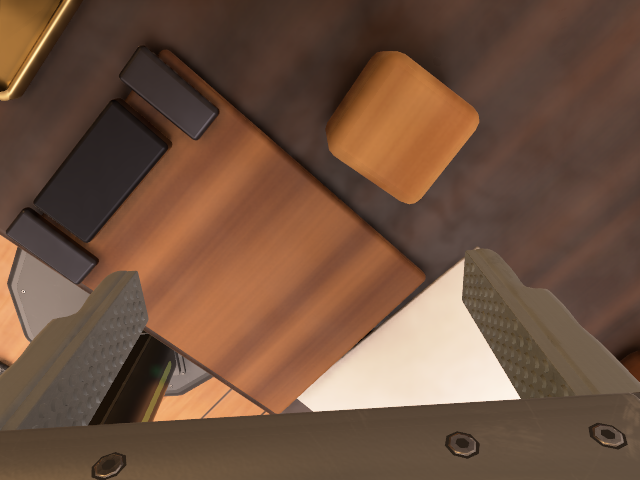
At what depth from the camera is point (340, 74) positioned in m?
0.279

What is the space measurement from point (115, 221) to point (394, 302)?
19.3cm

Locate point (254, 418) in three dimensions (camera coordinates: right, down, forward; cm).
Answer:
(-1.0, 2.8, 7.4)

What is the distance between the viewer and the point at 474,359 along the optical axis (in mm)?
355

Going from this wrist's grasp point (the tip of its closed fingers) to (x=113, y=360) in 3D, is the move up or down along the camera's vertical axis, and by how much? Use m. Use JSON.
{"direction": "down", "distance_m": 0.019}

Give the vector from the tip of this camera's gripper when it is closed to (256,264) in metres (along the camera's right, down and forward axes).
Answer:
(-0.037, 0.001, 0.151)

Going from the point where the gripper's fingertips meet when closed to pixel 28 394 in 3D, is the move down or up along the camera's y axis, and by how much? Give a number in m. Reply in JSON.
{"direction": "down", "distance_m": 0.018}

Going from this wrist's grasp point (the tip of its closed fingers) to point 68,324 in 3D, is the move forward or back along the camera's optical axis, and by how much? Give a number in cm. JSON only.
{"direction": "back", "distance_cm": 3.6}

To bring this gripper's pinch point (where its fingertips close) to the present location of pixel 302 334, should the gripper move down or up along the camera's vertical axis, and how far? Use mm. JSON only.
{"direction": "down", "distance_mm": 52}

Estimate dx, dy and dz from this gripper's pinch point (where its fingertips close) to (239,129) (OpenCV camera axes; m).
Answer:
(-0.042, -0.082, 0.118)

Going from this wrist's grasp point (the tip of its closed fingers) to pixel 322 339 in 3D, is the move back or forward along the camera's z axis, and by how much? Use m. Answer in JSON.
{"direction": "forward", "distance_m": 0.174}

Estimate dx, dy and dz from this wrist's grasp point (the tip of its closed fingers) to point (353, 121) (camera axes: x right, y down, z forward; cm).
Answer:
(2.2, -7.4, 6.9)

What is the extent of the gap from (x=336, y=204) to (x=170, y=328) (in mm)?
147

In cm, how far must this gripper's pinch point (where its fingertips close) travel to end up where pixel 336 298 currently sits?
16.5

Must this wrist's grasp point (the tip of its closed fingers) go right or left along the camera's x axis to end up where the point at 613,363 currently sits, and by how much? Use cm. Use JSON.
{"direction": "right", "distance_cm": 6.8}

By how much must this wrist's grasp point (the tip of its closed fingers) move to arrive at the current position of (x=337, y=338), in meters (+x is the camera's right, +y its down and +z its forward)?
(0.018, 0.055, 0.174)

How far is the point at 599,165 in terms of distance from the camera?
303 mm

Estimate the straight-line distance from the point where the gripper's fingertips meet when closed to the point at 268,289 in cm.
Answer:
16.2

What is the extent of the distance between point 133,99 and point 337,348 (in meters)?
0.212

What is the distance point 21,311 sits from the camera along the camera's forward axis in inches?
39.54
